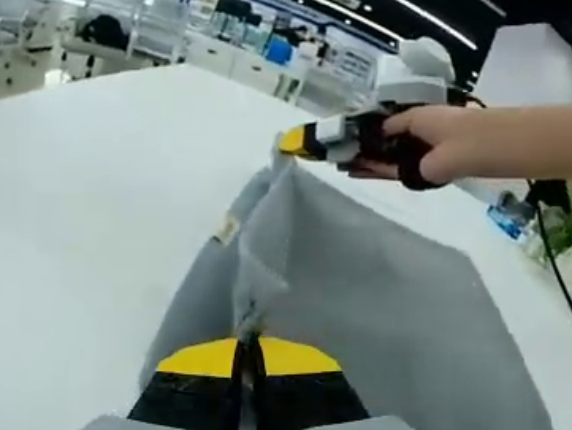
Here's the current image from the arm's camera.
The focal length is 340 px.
depth of the spot at x=453, y=162
A. 16.1 inches
B. 9.1 inches

B

depth of the spot at x=129, y=173
A. 18.9 inches
B. 31.2 inches
C. 11.5 inches

C

depth of the spot at x=377, y=176
A. 12.6 inches
B. 6.4 inches

A

